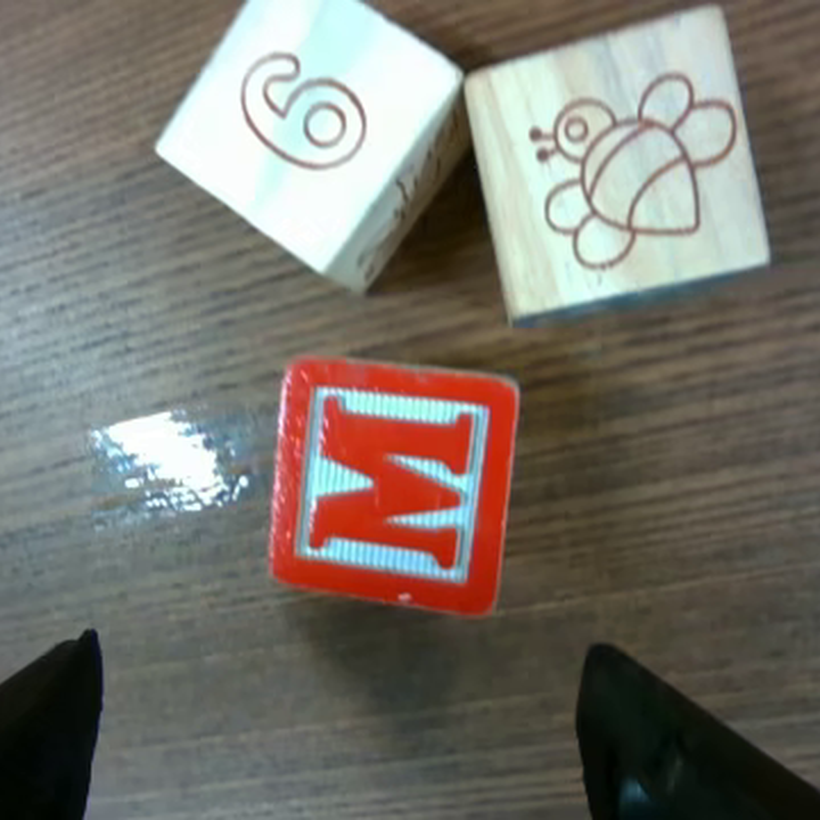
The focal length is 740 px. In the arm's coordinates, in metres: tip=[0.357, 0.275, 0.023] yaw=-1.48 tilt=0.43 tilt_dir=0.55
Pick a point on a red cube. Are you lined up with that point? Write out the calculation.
Red cube: pixel (395, 452)
Spot straight below the gripper: (377, 603)
Gap right in the picture ≈ 0.008 m
Gap up in the picture ≈ 0.029 m
Picture right, in the arm's axes = (cos(yaw), sin(yaw)) = (cos(-1.48), sin(-1.48)) = (0.091, -0.996)
Picture up, in the arm's axes = (-sin(yaw), cos(yaw)) = (0.996, 0.091)
Move = gap right * picture right + gap up * picture up = 0.008 * (0.091, -0.996) + 0.029 * (0.996, 0.091) = (0.030, -0.005) m
Target = tip + move = (0.357, 0.275) + (0.030, -0.005) = (0.387, 0.270) m
Length of the move = sqrt(0.030^2 + (-0.005)^2) = 0.030 m
Lined up (within 0.02 m)? 0.030 >= 0.02, so no
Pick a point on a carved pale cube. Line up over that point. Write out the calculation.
Carved pale cube: pixel (611, 140)
Spot straight below the gripper: (377, 603)
Gap right in the picture ≈ 0.032 m
Gap up in the picture ≈ 0.066 m
Picture right, in the arm's axes = (cos(yaw), sin(yaw)) = (cos(-1.48), sin(-1.48)) = (0.091, -0.996)
Picture up, in the arm's axes = (-sin(yaw), cos(yaw)) = (0.996, 0.091)
Move = gap right * picture right + gap up * picture up = 0.032 * (0.091, -0.996) + 0.066 * (0.996, 0.091) = (0.069, -0.026) m
Target = tip + move = (0.357, 0.275) + (0.069, -0.026) = (0.426, 0.249) m
Length of the move = sqrt(0.069^2 + (-0.026)^2) = 0.074 m
Lined up before the move (within 0.02 m)? 0.074 >= 0.02, so no
